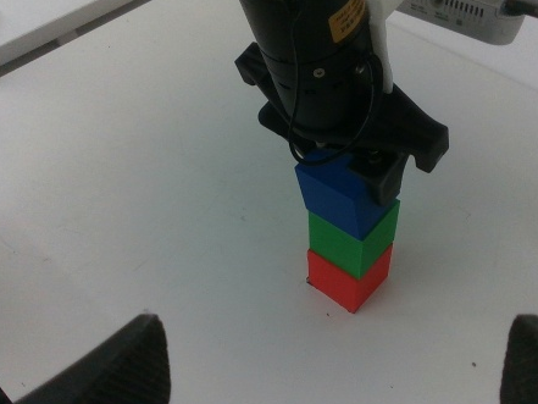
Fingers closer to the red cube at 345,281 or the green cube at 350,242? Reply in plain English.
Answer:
Closest is the green cube.
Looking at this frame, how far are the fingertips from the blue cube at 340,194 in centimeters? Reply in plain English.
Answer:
The blue cube at 340,194 is 23.7 cm away.
